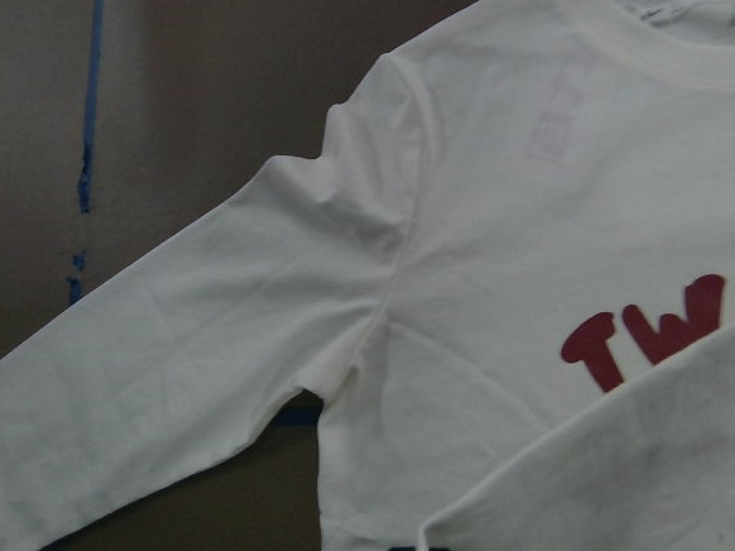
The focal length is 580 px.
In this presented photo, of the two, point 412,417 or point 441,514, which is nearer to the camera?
point 441,514

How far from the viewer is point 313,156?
14.42 inches

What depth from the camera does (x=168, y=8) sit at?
43.3 centimetres

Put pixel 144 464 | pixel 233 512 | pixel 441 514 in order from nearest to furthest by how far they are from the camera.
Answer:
1. pixel 441 514
2. pixel 233 512
3. pixel 144 464

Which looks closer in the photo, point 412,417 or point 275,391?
point 412,417

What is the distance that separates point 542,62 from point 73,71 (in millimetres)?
351

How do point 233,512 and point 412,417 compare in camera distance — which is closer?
point 412,417

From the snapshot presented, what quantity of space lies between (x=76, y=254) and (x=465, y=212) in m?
0.275

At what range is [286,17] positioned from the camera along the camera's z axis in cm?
39.6

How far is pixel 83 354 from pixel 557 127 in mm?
331

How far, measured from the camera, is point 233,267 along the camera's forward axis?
1.211 ft

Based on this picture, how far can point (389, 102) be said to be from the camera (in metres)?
0.355

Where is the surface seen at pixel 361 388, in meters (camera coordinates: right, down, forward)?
(-0.003, 0.062, 0.324)

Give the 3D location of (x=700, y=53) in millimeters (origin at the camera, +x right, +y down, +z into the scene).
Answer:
(174, -116, 302)

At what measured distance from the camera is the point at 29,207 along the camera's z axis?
1.432 feet

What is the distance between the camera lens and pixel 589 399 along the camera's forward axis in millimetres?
287

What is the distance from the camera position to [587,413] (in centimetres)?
21.5

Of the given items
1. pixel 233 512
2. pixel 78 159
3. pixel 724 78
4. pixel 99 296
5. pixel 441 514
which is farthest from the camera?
pixel 78 159

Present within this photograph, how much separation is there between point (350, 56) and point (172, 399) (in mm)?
244

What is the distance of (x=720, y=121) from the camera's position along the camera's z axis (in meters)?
0.293

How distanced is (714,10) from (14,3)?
52.6cm

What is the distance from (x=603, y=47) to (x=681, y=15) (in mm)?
42

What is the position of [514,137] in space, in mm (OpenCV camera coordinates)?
(82, -78, 326)
